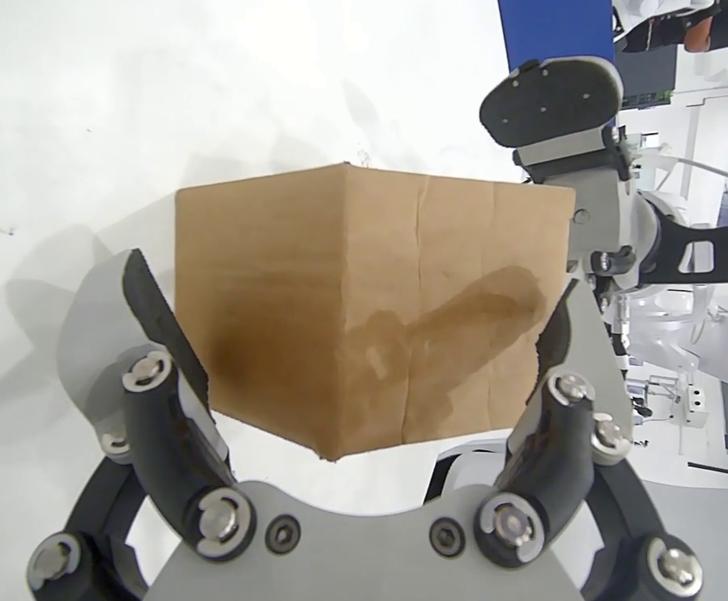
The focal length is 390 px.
Give the pixel coordinates of a carton. <358, 308>
